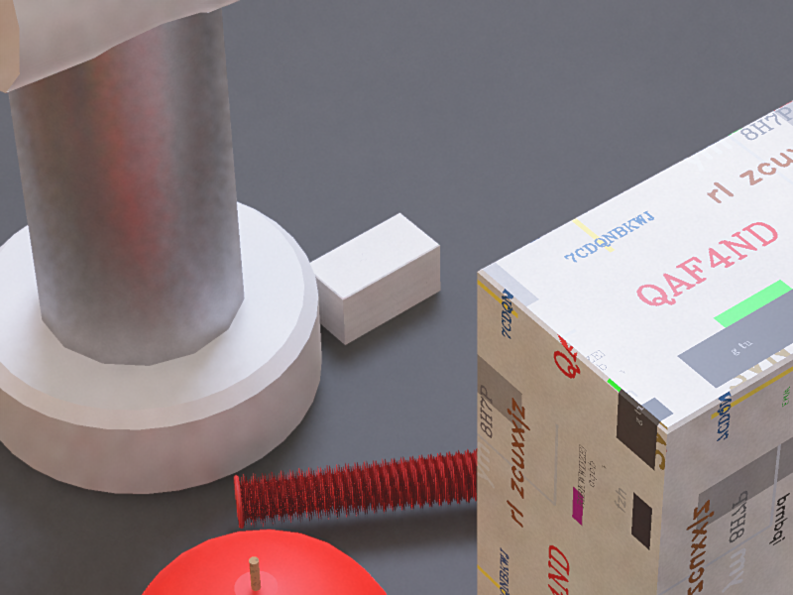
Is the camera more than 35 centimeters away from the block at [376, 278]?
yes
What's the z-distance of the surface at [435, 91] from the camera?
~96.3 centimeters
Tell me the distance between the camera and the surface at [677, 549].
~57.8 centimeters
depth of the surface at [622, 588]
~59.4 centimeters
